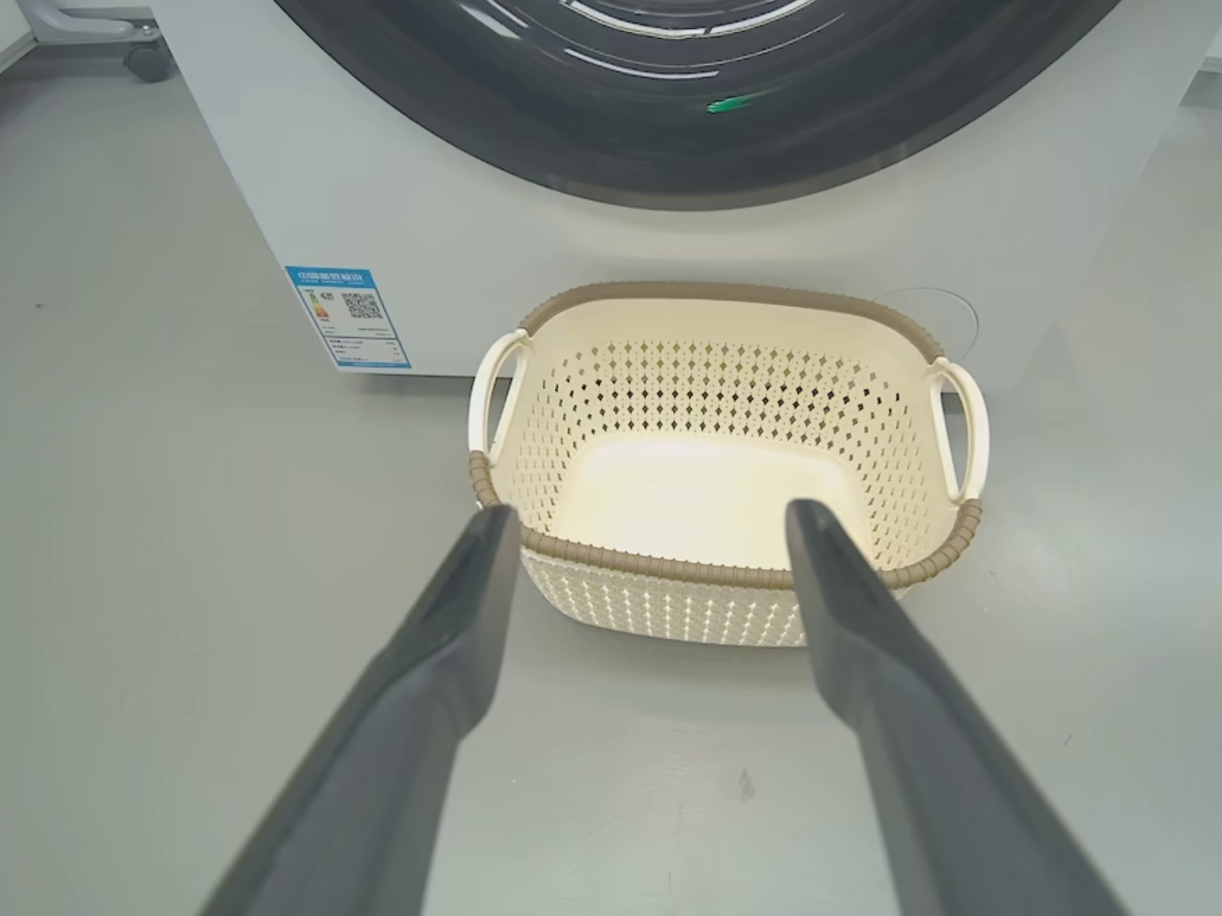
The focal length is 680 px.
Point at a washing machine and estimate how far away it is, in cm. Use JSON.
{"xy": [539, 103], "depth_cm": 36.0}
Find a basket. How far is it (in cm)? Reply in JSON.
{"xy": [713, 398], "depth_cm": 54.5}
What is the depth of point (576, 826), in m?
0.403
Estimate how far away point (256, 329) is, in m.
0.660
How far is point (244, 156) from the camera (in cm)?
43.0
